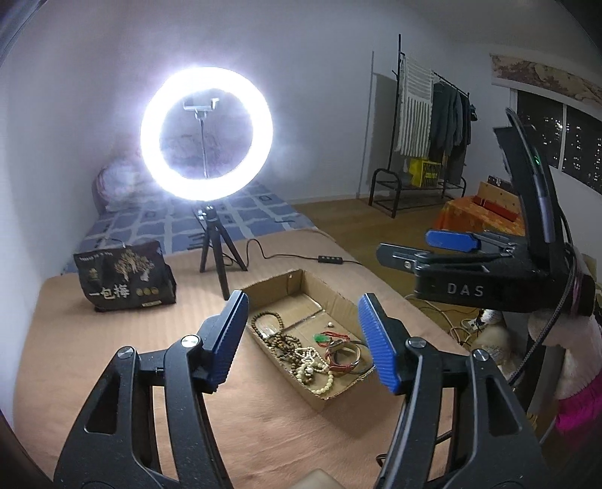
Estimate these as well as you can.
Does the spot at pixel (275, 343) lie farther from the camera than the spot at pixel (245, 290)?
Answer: no
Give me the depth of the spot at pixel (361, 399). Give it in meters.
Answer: Roughly 0.286 m from the viewpoint.
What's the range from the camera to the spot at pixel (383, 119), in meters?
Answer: Its depth is about 2.026 m.
